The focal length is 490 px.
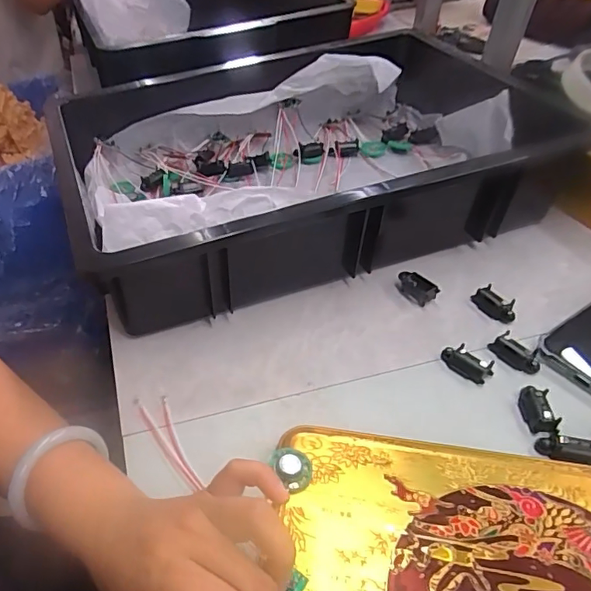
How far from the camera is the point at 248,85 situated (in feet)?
1.889

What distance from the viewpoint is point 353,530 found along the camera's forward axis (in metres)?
0.274

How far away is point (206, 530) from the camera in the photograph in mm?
210

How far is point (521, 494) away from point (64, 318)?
88.0 centimetres

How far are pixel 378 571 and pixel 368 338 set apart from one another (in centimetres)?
18.3

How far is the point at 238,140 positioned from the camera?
0.601 m

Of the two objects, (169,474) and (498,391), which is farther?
(498,391)

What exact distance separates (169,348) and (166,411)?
0.065m

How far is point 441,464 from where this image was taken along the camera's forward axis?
0.309 metres

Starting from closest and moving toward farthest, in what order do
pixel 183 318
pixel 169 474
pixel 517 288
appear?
pixel 169 474 < pixel 183 318 < pixel 517 288

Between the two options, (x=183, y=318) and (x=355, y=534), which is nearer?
(x=355, y=534)

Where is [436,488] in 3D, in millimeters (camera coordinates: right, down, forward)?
(81, 116, 296)

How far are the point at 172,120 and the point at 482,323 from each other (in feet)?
1.281

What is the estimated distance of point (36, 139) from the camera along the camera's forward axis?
0.958 metres

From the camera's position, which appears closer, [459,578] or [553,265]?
[459,578]

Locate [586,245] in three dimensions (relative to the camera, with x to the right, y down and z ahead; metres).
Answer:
(0.253, -0.041, 0.489)

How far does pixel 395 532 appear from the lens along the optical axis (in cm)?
27.5

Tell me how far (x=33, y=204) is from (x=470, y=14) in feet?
2.857

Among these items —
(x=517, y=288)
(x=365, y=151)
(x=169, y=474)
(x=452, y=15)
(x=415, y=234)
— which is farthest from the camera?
(x=452, y=15)

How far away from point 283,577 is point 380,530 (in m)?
0.086

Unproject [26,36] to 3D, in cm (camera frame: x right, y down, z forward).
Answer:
(-64.0, -60.9, 113.4)

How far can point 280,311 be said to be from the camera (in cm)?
41.9

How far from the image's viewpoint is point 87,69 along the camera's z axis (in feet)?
2.973
